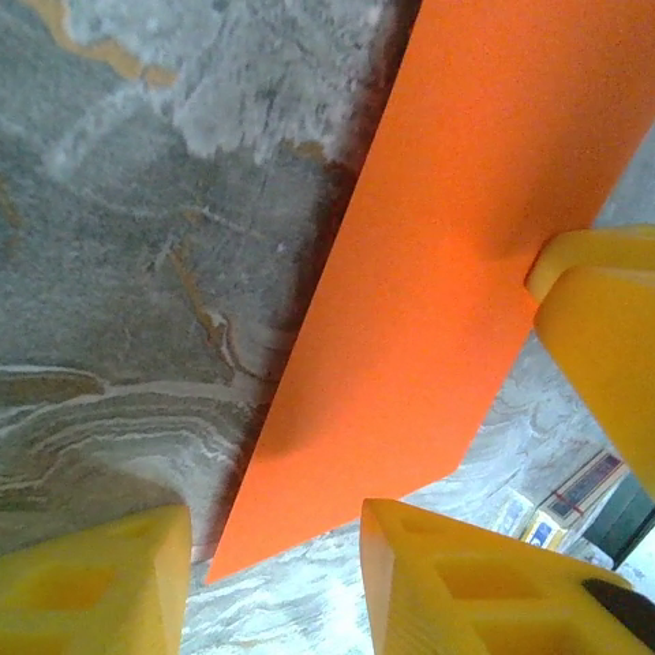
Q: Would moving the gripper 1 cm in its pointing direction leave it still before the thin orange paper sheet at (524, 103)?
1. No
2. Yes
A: 2
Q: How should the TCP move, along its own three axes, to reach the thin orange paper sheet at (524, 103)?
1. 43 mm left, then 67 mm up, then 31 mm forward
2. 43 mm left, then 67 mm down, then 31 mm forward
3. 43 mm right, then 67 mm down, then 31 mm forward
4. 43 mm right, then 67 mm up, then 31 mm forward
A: 4
